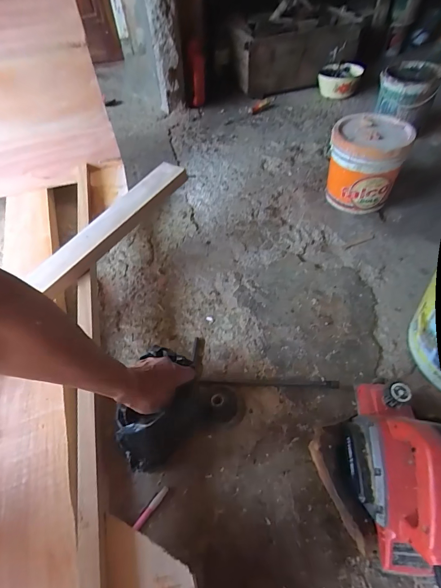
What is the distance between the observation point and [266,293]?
2.656 ft

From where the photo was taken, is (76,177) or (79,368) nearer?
(79,368)

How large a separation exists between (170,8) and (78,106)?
604 millimetres

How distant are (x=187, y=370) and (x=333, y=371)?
307 mm

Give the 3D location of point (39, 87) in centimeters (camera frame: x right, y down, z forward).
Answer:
(-44.3, -50.6, 84.0)

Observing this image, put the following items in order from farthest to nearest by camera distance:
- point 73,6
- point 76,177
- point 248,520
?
point 76,177 > point 73,6 > point 248,520

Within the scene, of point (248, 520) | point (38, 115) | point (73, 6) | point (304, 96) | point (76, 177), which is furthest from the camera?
point (304, 96)

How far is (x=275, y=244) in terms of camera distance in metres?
0.923

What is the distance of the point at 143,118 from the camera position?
141.2 centimetres

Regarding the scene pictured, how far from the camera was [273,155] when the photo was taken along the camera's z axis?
120.5 cm

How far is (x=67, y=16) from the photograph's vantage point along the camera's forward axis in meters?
0.745

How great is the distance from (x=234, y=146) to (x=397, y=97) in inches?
21.99

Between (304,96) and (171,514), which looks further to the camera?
(304,96)

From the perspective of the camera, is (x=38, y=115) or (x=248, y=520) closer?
(x=248, y=520)

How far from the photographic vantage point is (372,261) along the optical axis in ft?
2.791

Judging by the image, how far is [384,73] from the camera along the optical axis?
1132mm

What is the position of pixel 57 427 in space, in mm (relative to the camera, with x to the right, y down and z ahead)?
(-276, 225, 579)

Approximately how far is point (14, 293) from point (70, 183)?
2.807 ft

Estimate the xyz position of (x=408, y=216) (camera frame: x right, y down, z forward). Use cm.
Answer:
(52.7, -21.8, 95.9)

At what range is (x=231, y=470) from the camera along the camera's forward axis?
0.570 metres

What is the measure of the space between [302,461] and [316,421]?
74 millimetres

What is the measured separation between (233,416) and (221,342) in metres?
0.167

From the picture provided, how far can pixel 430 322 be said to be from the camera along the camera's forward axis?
1.995ft
